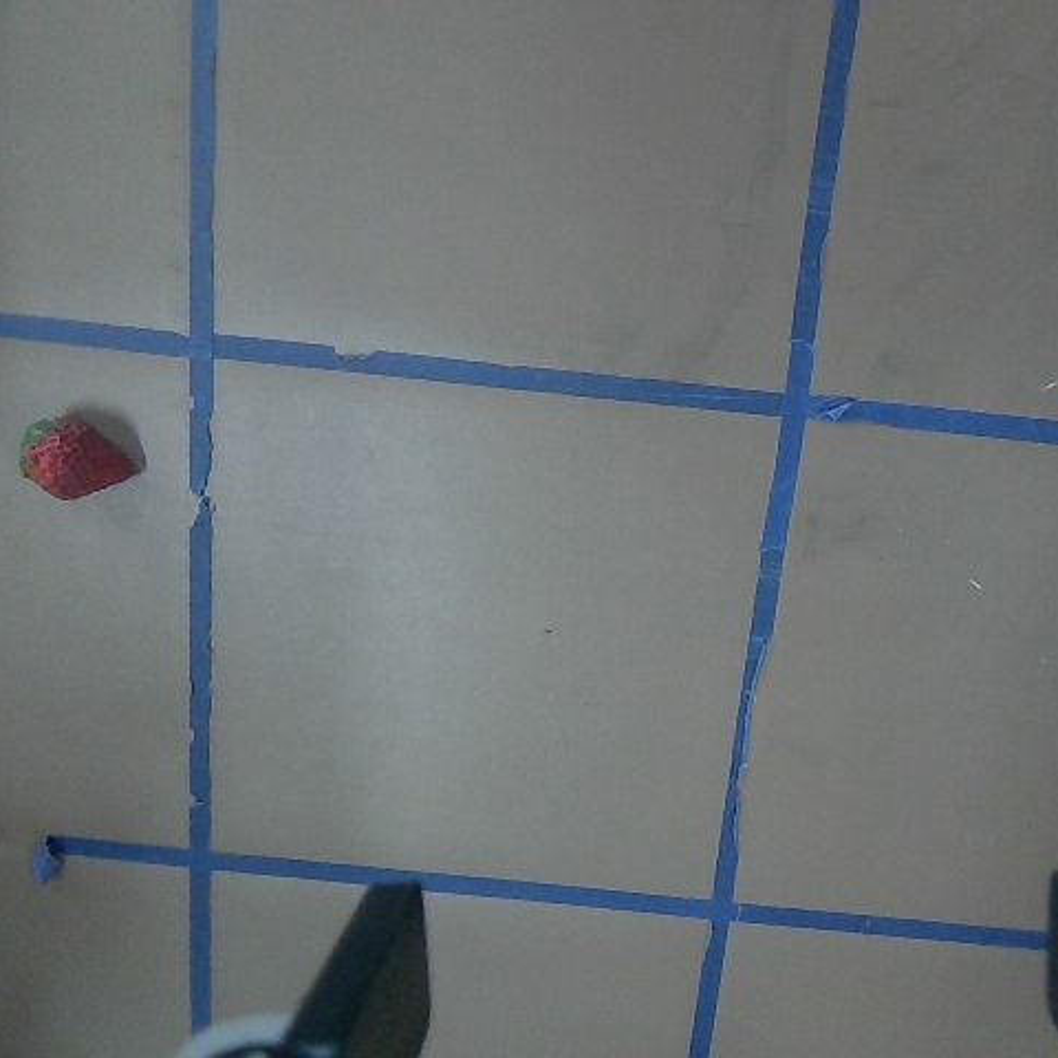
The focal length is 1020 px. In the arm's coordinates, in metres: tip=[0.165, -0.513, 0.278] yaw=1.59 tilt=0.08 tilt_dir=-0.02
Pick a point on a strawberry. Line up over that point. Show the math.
Strawberry: pixel (65, 452)
Going straight down, the gripper lands at: (689, 551)
Offset right in the picture ≈ -0.244 m
Offset up in the picture ≈ 0.052 m
Picture right, in the arm's axes = (cos(yaw), sin(yaw)) = (cos(1.59), sin(1.59)) = (-0.019, 1.000)
Picture up, in the arm's axes = (-sin(yaw), cos(yaw)) = (-1.000, -0.019)
Move = offset right · picture right + offset up · picture up = -0.244 · (-0.019, 1.000) + 0.052 · (-1.000, -0.019) = (-0.047, -0.245) m
New position = tip + move = (0.165, -0.513) + (-0.047, -0.245) = (0.118, -0.758) m
Length of the move = √((-0.047)² + (-0.245)²) = 0.249 m
Lined up already (within 0.02 m)? 0.249 ≥ 0.02, so no
